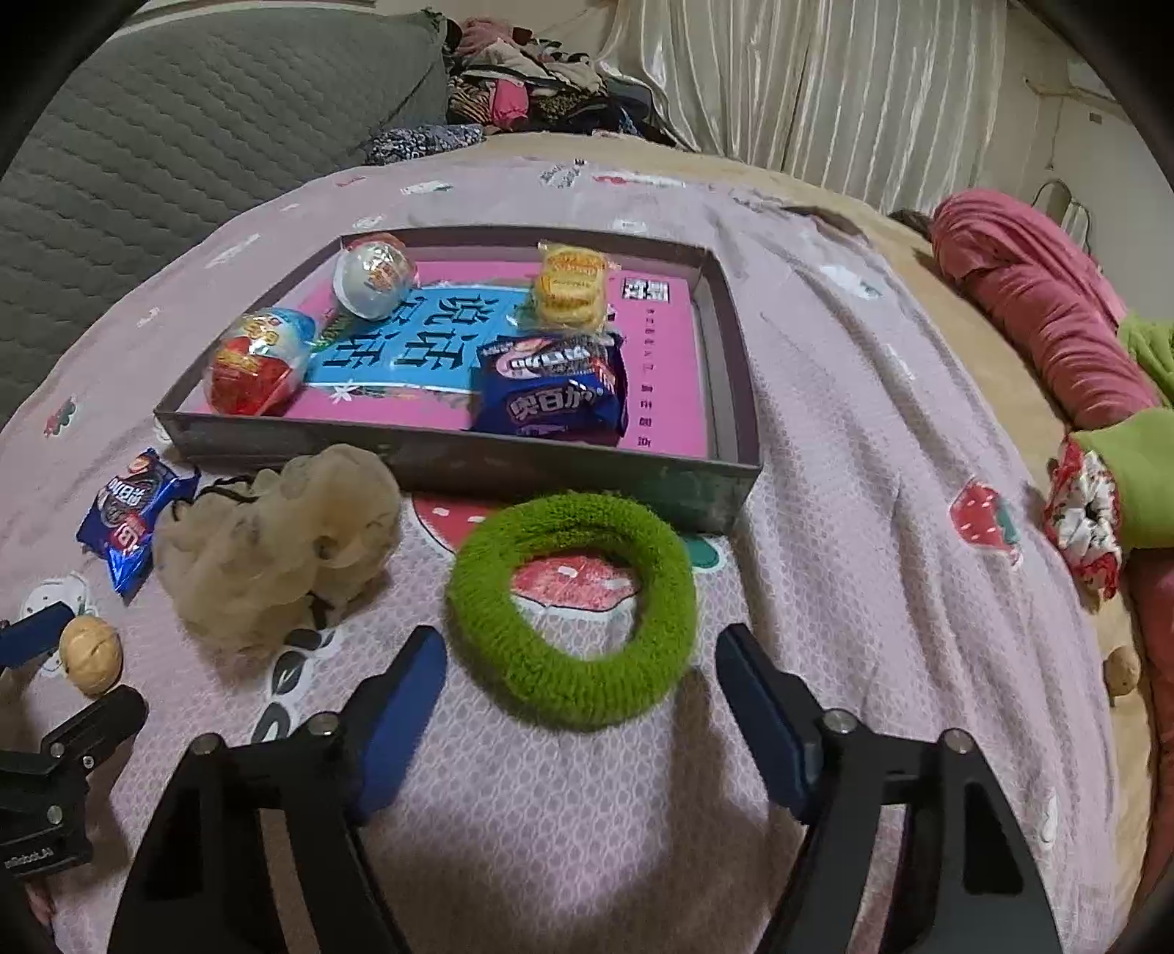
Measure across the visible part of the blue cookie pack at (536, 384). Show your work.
Actual size ≈ 6.0 cm
Opposite edges: (481, 384), (626, 386)
Size in the image = √((626 - 481)² + (386 - 384)²) = 145 px
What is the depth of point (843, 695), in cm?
12.2
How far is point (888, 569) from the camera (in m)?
0.155
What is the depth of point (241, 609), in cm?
9.0
